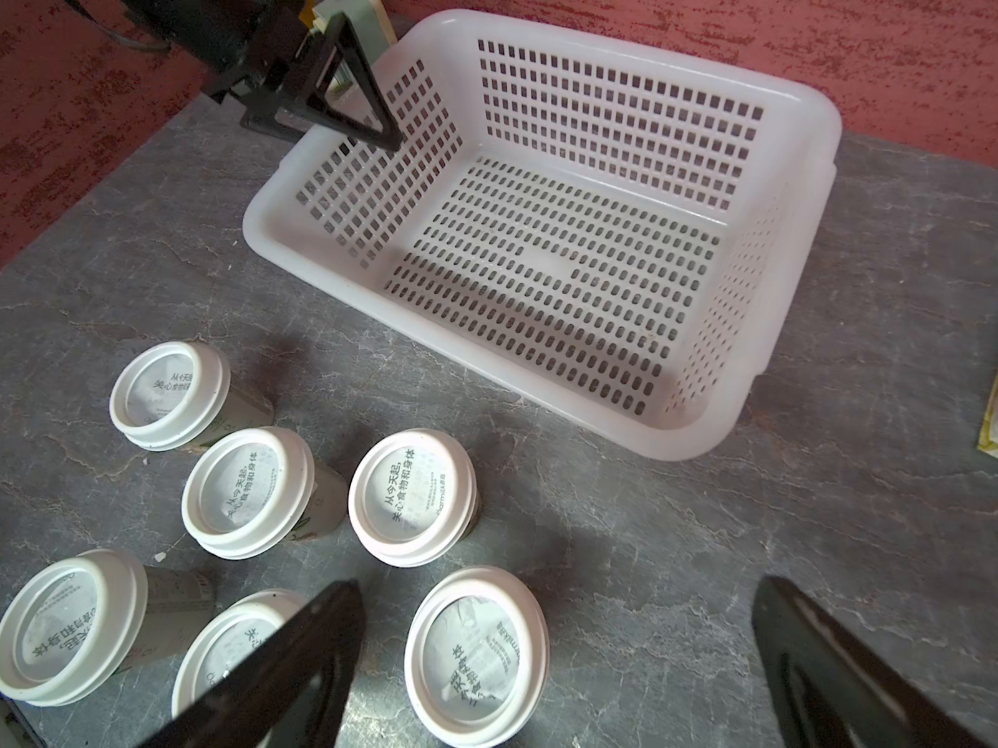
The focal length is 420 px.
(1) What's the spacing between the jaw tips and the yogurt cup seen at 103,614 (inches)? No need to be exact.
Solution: approximately 11 inches
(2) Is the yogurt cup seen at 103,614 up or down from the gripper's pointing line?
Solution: down
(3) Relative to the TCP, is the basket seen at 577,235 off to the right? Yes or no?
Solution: yes
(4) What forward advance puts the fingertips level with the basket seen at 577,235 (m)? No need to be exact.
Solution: approximately 0.33 meters
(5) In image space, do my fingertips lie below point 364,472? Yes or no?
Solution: yes
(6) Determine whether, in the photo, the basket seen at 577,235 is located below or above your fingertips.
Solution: above
